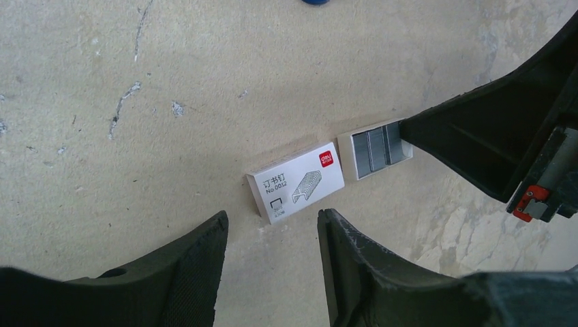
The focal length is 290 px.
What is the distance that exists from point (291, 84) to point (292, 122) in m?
0.023

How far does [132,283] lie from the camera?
0.062 metres

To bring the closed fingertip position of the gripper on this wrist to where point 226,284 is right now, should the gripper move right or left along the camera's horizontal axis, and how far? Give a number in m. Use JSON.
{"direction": "left", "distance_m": 0.032}

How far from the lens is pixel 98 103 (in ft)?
0.441

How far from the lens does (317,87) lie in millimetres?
187

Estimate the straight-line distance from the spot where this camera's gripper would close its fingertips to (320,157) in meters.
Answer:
0.047

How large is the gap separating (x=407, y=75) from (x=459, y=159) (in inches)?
3.19

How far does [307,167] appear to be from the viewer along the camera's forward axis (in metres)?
0.171

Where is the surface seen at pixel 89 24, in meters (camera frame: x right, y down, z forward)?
(-0.092, -0.064, 0.130)

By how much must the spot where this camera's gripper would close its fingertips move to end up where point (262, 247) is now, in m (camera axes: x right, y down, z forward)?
(-0.011, 0.025, 0.032)

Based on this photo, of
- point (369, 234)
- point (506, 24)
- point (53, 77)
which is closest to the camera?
point (53, 77)

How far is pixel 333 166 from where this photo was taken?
0.179 m

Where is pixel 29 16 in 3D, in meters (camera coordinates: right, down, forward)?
(-0.110, -0.063, 0.121)

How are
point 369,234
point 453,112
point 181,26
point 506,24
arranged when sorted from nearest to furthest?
point 181,26, point 453,112, point 369,234, point 506,24

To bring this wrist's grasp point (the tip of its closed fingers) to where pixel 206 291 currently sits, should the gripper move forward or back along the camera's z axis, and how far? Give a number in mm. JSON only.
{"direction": "back", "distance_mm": 45}

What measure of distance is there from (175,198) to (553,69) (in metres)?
0.187

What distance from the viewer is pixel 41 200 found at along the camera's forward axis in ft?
0.420

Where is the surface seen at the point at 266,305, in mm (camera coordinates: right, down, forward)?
(-17, 89, 186)

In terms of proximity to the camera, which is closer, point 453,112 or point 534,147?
point 534,147

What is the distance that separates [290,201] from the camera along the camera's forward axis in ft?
0.551

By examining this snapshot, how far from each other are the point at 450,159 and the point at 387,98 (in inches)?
2.50

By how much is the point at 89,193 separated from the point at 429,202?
0.789 ft

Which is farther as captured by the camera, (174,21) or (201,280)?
(174,21)

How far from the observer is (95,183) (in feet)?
0.449

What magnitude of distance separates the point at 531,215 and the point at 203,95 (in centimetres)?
17.2

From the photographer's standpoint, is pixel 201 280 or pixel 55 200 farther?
pixel 55 200

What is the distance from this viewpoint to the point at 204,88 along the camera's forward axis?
155mm
